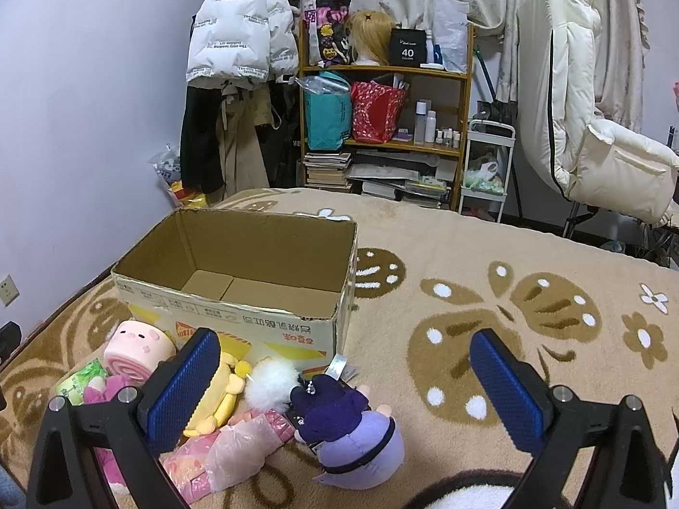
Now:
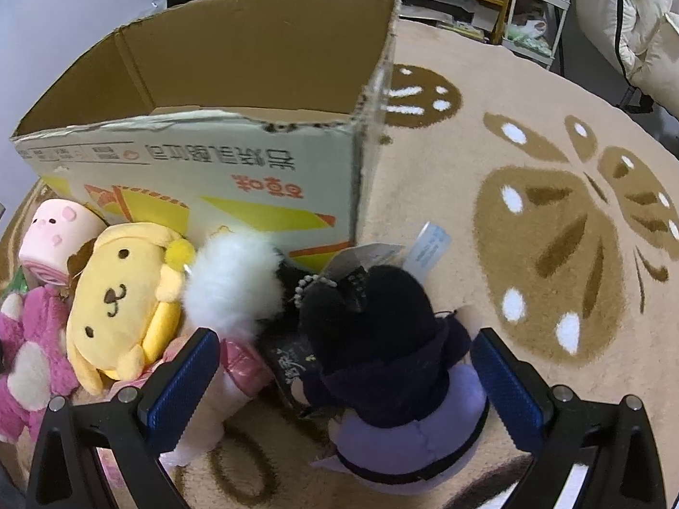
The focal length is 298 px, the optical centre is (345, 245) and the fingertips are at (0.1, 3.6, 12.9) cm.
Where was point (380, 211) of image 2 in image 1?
[351, 352]
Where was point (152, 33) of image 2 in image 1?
[203, 222]
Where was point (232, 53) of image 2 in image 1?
[259, 249]
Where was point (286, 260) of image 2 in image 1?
[300, 373]
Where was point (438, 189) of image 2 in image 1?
[384, 337]
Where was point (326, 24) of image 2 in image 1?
[317, 240]
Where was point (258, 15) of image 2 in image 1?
[276, 229]
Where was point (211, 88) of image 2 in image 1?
[243, 267]
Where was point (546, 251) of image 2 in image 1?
[457, 363]
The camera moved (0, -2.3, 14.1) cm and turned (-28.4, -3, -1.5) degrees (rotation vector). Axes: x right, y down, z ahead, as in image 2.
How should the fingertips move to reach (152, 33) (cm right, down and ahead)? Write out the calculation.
Match in image 1: (203, 222)
Lens distortion: too large to triangulate
Depth by eye ≈ 15.9 cm
Right of the camera ≈ -16.0 cm
Down from the camera ≈ -17.5 cm
Offset = (right, down, depth) − fingertips = (-16.0, -17.5, 15.9) − (0.1, 3.6, 12.9) = (-16.1, -21.1, 3.0) cm
Would the fingertips close on that exact spot? no
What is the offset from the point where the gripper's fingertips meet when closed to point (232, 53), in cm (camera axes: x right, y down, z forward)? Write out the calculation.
Match in image 1: (259, 249)
Lens distortion: too large to triangulate
Depth by eye ≈ 18.2 cm
Right of the camera ≈ -8.6 cm
Down from the camera ≈ -14.7 cm
Offset = (right, down, depth) − fingertips = (-8.6, -14.7, 18.2) − (0.1, 3.6, 12.9) = (-8.7, -18.3, 5.3) cm
Would the fingertips close on that exact spot? no
